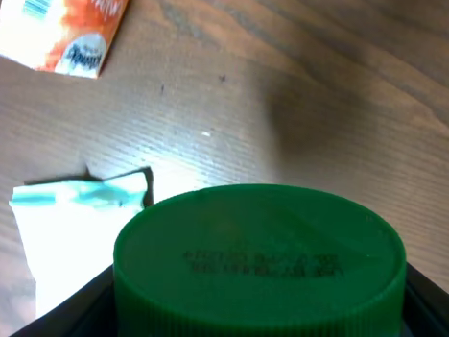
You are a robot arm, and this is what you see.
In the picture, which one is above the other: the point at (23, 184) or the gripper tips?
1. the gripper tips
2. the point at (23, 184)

2.

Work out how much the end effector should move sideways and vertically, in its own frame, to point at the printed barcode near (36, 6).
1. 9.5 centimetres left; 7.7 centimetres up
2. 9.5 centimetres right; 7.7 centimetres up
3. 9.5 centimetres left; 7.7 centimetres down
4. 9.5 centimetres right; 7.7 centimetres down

1.

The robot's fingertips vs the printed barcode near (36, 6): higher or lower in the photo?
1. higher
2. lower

2.

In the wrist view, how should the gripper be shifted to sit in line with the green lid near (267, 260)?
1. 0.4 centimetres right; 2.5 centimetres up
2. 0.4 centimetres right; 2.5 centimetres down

1.

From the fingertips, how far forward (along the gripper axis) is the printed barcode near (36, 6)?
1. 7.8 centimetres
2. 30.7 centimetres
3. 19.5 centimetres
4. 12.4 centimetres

1.

